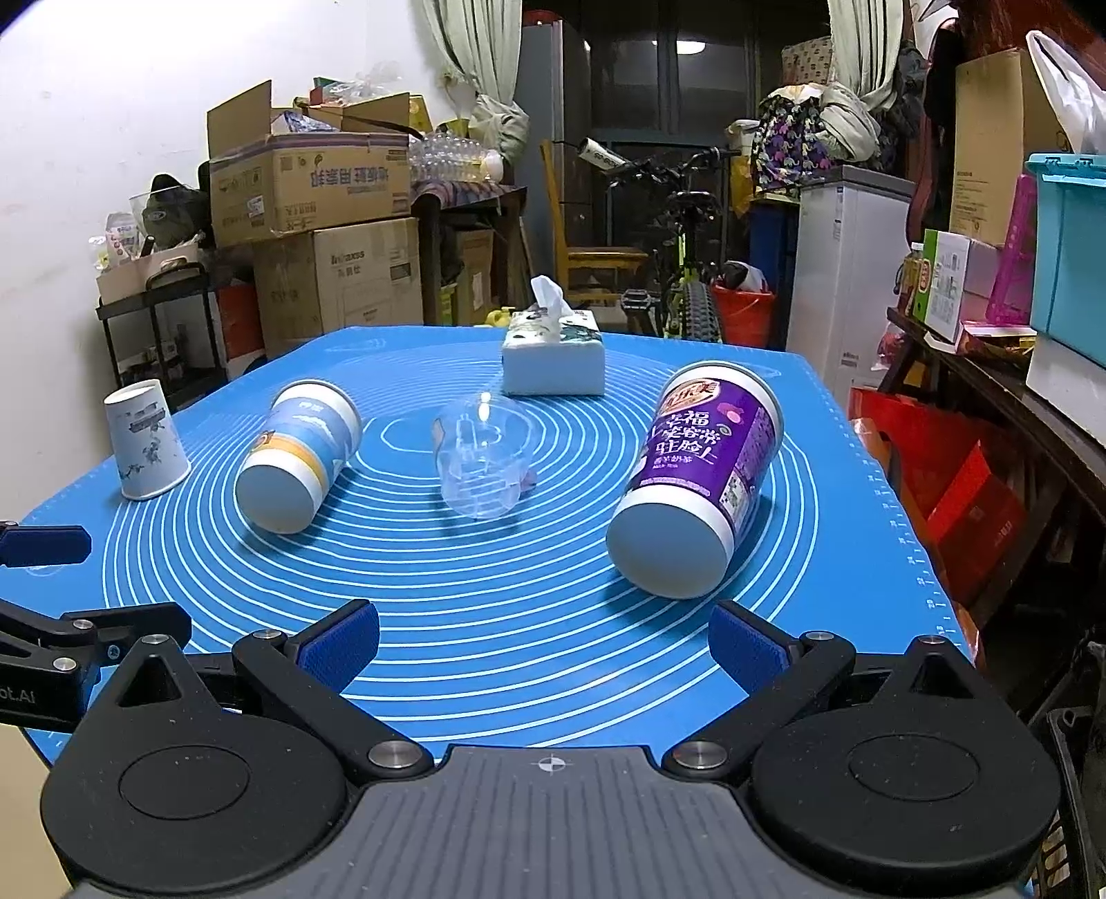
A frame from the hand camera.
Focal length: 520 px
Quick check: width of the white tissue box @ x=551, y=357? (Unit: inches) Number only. 3.5
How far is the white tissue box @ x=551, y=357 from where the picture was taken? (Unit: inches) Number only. 17.2
